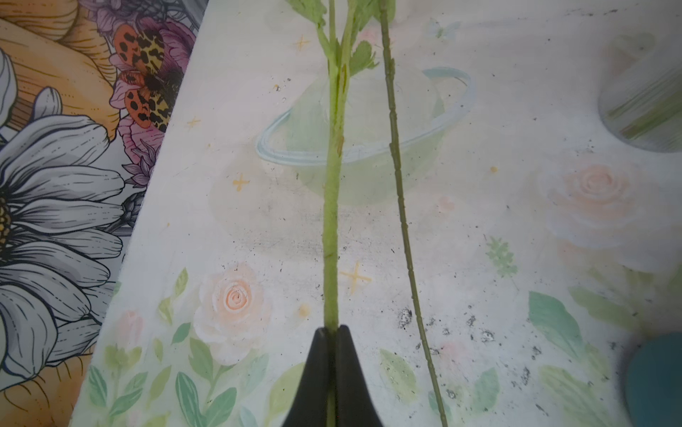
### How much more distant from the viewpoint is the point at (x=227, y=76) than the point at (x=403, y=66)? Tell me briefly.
by 0.069 m

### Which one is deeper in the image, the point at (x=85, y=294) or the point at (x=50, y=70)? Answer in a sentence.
The point at (x=85, y=294) is the more distant one.

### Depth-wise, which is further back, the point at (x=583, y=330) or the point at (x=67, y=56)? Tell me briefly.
The point at (x=67, y=56), I'd say.

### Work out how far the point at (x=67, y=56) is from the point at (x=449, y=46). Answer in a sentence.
They're about 0.477 m apart.

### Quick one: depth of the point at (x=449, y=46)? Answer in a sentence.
Its depth is about 0.301 m.

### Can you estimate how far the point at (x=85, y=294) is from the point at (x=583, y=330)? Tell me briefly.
Estimated: 0.564 m.

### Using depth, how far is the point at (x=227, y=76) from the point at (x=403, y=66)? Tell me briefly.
About 0.266 m apart.

